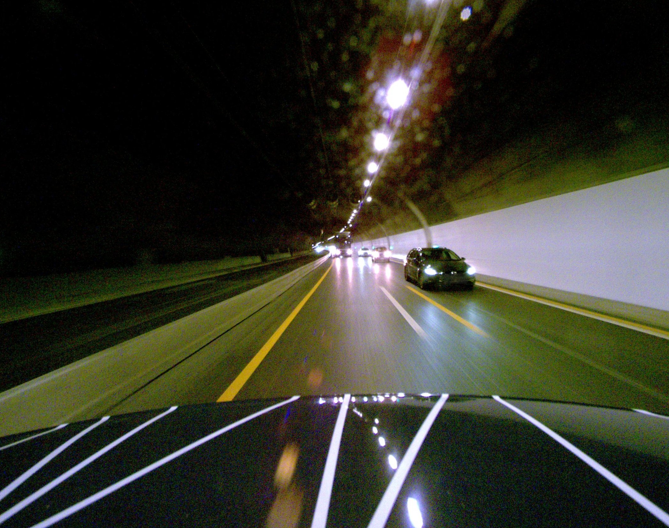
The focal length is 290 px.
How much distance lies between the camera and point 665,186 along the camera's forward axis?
5700 millimetres

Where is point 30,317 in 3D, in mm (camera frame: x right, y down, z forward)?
(-7993, 1388, 8148)

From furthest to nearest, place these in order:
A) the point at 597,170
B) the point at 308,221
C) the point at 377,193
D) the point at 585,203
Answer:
the point at 308,221 → the point at 377,193 → the point at 585,203 → the point at 597,170

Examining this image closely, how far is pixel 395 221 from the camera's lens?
3311cm

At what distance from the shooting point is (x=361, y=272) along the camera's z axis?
17.9 meters

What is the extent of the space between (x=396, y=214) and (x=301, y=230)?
3317cm

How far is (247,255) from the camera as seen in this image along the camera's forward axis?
29.2m

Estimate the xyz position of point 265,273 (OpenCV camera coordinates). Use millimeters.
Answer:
(-4694, 606, 20283)

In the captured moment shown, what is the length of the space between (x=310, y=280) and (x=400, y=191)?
12.0 m

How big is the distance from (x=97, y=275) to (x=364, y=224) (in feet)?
164

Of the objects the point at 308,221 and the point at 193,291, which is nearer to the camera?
the point at 193,291

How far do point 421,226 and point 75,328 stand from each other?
75.6 feet

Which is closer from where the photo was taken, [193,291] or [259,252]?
[193,291]

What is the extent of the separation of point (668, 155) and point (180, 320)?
1125cm

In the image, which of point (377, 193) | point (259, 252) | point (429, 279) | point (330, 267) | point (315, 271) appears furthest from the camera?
point (259, 252)

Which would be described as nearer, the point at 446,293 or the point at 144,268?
the point at 446,293

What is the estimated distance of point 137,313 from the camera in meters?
8.46

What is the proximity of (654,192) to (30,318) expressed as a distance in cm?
1542

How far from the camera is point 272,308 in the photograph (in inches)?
333

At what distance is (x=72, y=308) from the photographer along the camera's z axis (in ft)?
30.4

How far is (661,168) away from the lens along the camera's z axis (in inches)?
221

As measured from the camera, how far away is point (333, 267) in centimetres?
2301

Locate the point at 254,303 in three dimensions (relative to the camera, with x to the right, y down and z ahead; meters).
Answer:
(-1.92, 0.96, 7.23)
